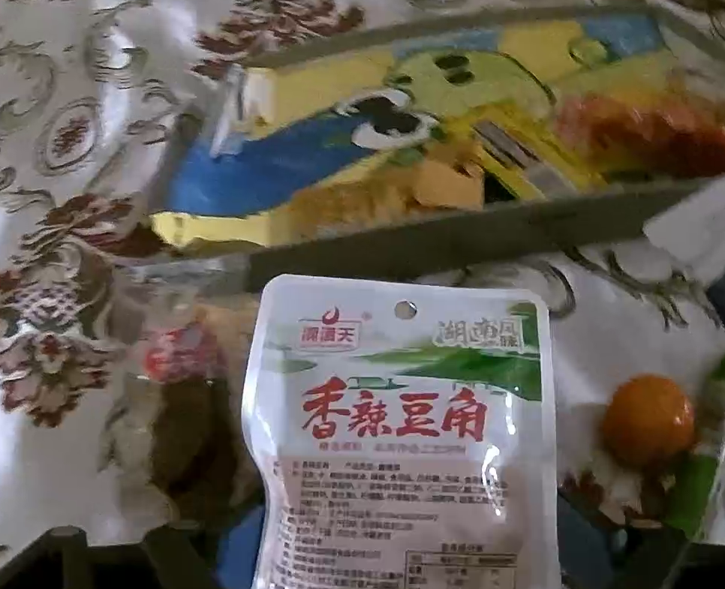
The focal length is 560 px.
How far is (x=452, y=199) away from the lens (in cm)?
25.0

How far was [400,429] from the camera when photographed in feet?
0.496

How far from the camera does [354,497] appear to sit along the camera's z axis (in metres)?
0.141

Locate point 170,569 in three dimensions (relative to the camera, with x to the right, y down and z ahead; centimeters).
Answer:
(-3.4, 4.6, 8.3)

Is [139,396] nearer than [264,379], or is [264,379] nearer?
[264,379]

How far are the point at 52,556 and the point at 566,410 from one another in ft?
0.570

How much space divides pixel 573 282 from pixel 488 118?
0.127 m

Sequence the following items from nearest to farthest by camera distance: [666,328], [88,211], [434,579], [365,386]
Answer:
1. [434,579]
2. [365,386]
3. [666,328]
4. [88,211]

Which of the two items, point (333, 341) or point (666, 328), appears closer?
point (333, 341)

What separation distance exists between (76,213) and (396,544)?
30.3cm

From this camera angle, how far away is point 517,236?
231mm

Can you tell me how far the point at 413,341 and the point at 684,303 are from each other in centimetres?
13.1

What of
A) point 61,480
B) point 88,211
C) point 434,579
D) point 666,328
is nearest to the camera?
point 434,579

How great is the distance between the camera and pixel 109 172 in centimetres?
35.3

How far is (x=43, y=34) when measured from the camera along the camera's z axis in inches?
16.80

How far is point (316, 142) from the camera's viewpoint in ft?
1.161

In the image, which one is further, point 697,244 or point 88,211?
point 88,211

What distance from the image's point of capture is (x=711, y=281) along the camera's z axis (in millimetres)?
163

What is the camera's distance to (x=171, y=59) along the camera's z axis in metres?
0.429

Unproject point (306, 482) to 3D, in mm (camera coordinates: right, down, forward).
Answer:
(-16, 50, 144)

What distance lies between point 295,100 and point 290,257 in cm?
21.2

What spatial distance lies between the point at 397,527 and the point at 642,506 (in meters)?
0.093

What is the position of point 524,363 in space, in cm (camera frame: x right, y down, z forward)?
(5.0, 2.1, 16.4)
